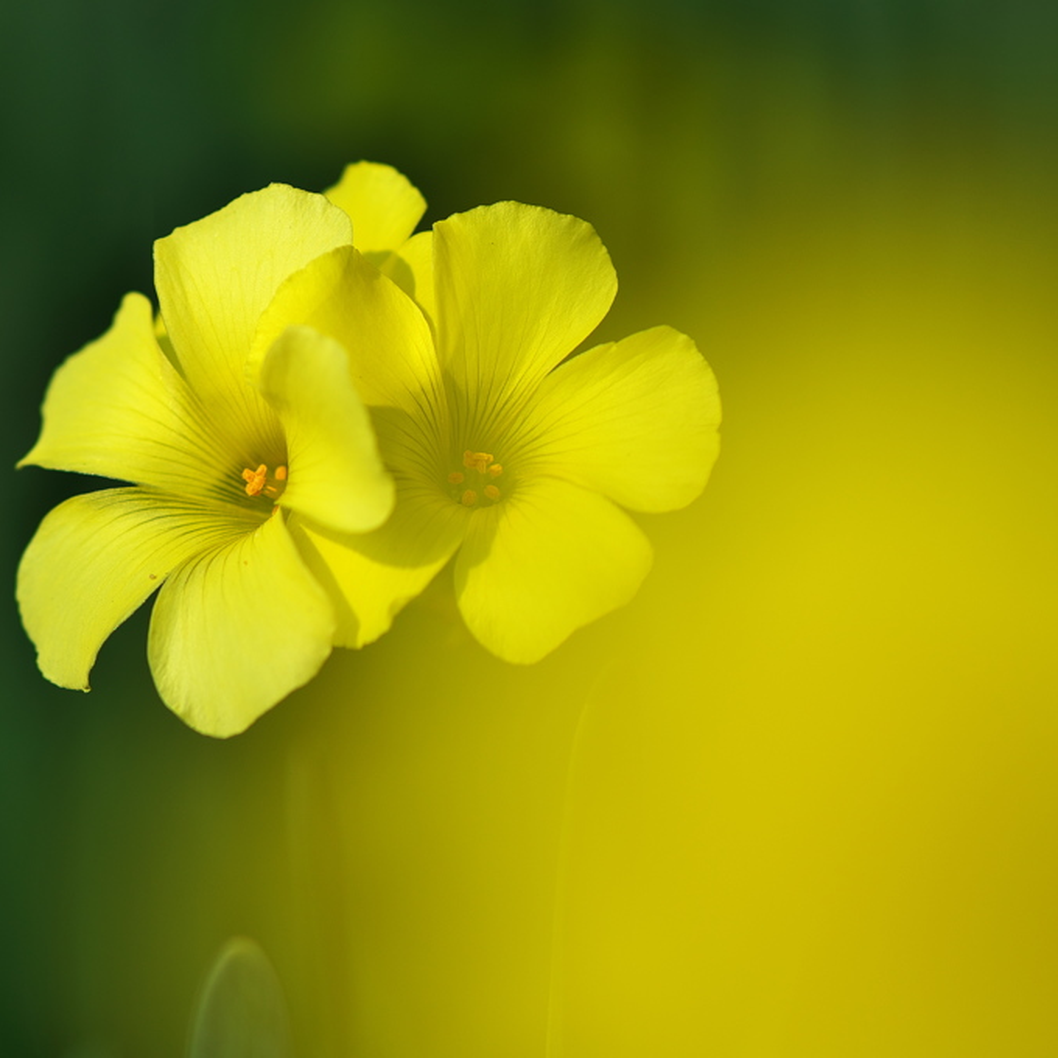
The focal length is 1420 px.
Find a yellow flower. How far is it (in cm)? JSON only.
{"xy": [207, 472], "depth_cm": 10.0}
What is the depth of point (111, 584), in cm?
9.4
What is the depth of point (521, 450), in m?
0.10
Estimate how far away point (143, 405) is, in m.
0.10
